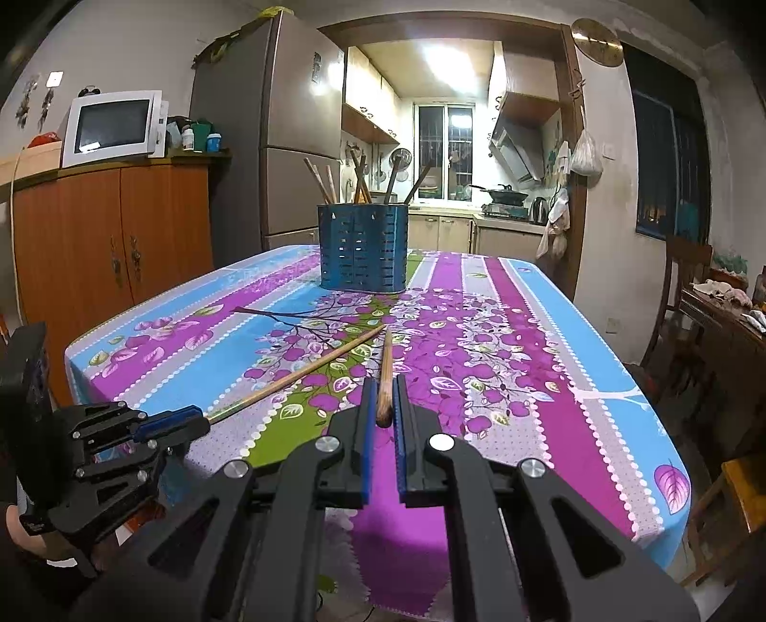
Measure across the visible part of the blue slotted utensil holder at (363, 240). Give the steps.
Actual size ~ 13.9 cm
Edges: (320, 248), (406, 248)
Size in pixels = 406 - 320 = 86 px
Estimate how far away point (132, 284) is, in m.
0.690
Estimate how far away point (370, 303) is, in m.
0.422
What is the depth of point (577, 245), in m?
1.281
